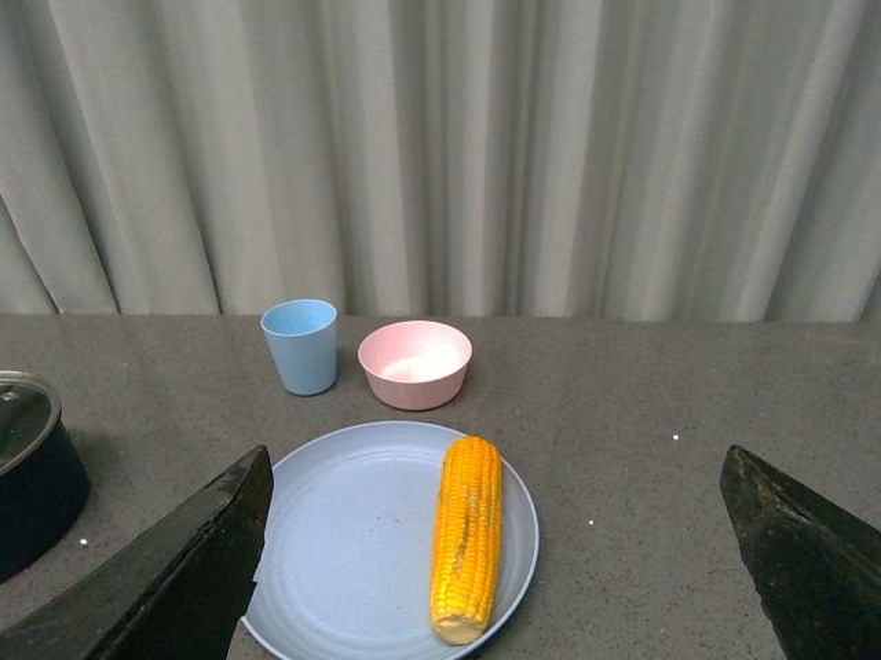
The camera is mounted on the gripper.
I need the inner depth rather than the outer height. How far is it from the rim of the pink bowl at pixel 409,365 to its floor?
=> about 41mm
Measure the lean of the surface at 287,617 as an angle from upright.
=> about 72 deg
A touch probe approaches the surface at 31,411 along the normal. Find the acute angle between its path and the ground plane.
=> about 31 deg
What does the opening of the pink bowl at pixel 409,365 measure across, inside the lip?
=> about 118mm
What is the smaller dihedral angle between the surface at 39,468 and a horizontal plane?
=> about 85 deg
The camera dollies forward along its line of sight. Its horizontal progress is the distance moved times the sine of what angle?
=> about 61 deg
